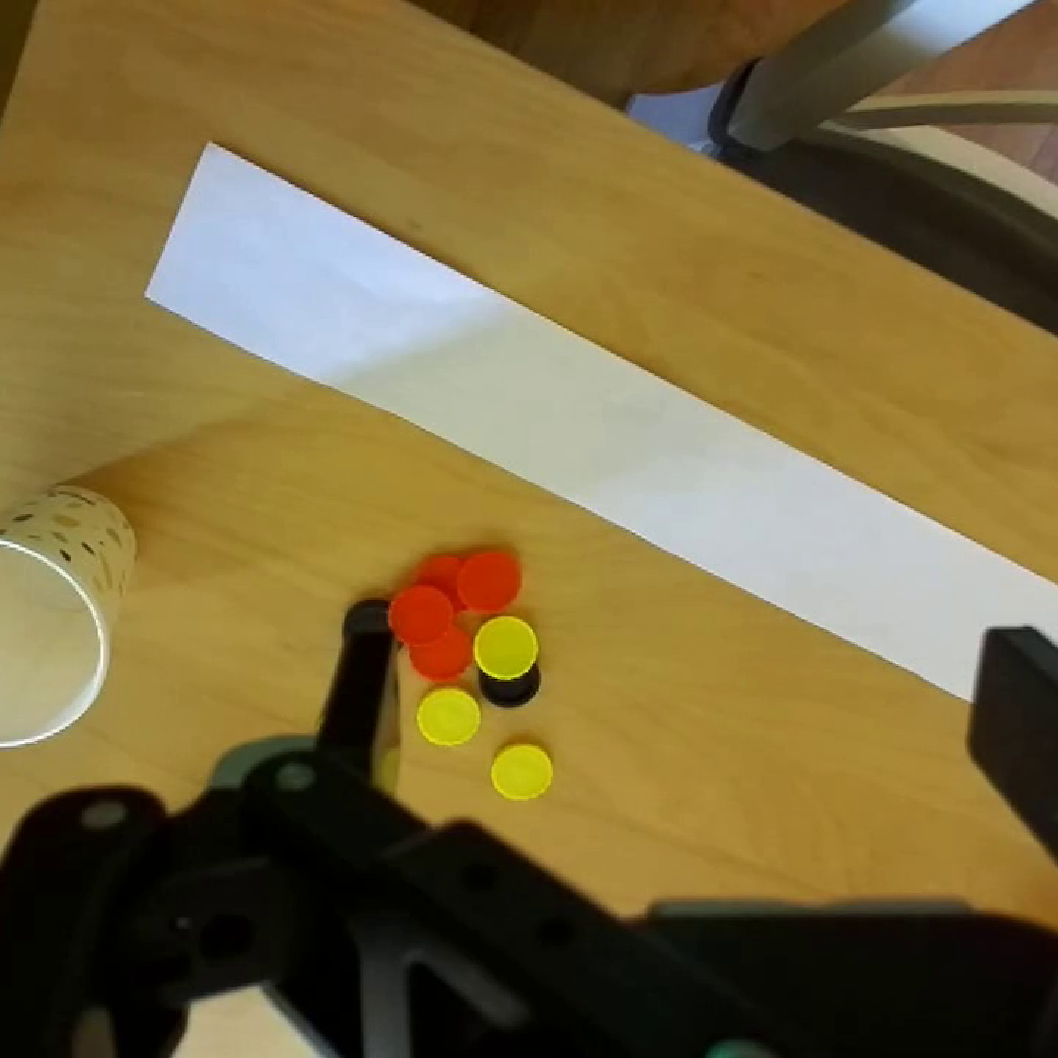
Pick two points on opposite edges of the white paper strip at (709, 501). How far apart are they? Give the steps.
True span ≈ 7.2 cm
Edges: (681, 557), (749, 425)
Span in the image = √((749 - 681)² + (557 - 425)²) = 148 px
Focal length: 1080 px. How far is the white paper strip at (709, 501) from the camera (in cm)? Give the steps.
Distance from the camera = focal length · true span / span in the image = 1080 · 7.2 / 148 = 52.5 cm
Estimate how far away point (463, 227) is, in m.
0.477
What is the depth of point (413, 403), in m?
0.500
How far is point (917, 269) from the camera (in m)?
0.503
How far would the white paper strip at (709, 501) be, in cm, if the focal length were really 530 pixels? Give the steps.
Distance from the camera = focal length · true span / span in the image = 530 · 7.2 / 148 = 25.8 cm
